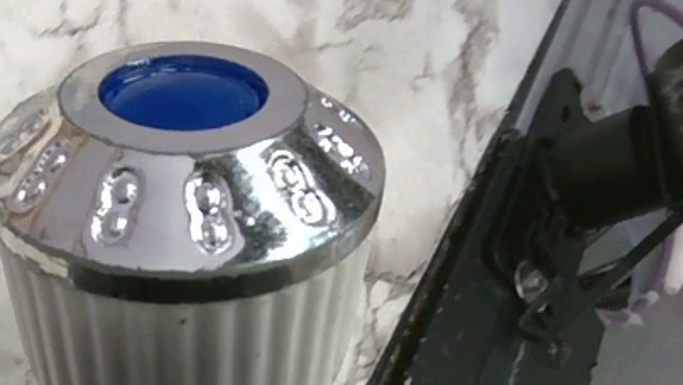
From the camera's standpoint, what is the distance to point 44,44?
25.8 cm

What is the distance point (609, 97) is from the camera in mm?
593

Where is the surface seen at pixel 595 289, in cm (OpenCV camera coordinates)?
(15.6, 6.2, 47.6)

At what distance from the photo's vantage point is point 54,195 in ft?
0.179

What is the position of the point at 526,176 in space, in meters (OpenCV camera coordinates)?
(0.108, -0.008, 0.457)

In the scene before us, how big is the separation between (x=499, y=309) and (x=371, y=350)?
0.105 metres

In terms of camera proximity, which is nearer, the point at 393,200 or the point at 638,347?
the point at 393,200

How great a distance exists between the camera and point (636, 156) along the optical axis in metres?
0.429

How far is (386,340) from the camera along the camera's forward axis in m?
0.339

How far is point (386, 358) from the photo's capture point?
13.26 inches

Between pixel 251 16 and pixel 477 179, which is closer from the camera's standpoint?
pixel 251 16

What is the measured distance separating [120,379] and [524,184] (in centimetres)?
41.4

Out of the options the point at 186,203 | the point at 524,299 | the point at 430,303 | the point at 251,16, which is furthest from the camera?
the point at 524,299

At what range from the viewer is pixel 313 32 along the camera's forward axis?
36.8 cm

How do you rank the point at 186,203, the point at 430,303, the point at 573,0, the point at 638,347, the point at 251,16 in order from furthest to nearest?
the point at 573,0 > the point at 638,347 > the point at 430,303 > the point at 251,16 > the point at 186,203

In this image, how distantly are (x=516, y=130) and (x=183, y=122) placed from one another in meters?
0.433

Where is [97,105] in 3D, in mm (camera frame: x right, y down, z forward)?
(-21, -7, 61)

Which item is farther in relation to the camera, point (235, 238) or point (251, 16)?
point (251, 16)

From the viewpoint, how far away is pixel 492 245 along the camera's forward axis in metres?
0.413

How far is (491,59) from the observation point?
485 millimetres

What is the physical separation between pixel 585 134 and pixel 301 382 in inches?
16.52

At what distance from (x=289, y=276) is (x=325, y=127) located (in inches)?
0.61

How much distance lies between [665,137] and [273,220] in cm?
39.0
